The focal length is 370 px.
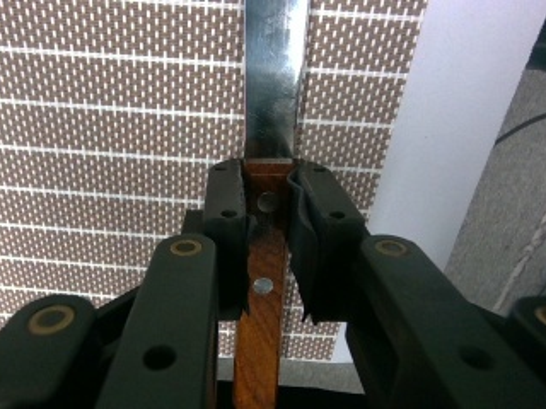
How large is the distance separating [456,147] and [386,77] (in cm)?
3.0

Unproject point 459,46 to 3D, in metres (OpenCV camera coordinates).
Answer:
(0.045, -0.039, 0.095)

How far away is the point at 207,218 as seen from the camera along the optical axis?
0.254 ft

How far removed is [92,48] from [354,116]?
6.9 cm

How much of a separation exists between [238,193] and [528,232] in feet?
3.127

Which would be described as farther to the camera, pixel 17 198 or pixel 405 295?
pixel 17 198

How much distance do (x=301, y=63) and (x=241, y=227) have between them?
44mm

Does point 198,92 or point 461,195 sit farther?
point 461,195

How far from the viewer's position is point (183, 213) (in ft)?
0.364

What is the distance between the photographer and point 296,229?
92 millimetres

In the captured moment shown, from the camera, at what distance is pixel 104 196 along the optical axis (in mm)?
106

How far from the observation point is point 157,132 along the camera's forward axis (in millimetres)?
98

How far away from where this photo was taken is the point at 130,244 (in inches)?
4.52

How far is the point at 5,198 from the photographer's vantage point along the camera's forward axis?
104mm

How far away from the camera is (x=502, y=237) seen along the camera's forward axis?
857 millimetres

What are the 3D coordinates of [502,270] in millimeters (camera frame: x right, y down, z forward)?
(530, 153, 904)

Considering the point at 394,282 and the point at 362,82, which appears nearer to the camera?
the point at 394,282

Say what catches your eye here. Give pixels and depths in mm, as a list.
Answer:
- knife (267,212): 100 mm
